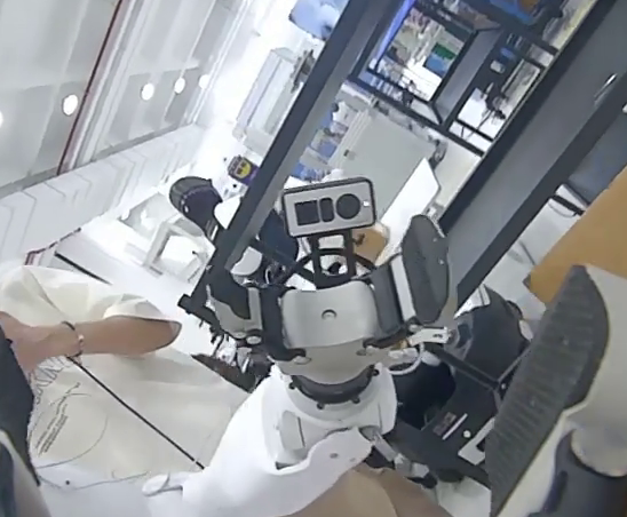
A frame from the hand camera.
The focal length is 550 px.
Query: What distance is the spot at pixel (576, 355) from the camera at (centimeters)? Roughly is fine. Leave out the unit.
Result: 8
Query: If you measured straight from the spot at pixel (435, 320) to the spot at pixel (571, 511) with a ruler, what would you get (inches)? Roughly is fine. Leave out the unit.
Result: 9
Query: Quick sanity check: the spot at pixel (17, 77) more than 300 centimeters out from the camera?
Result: Yep
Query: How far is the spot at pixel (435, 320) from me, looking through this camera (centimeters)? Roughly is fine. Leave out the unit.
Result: 30
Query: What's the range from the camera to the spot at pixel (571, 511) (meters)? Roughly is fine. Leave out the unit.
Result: 0.07
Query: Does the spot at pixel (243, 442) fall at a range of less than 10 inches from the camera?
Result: Nope
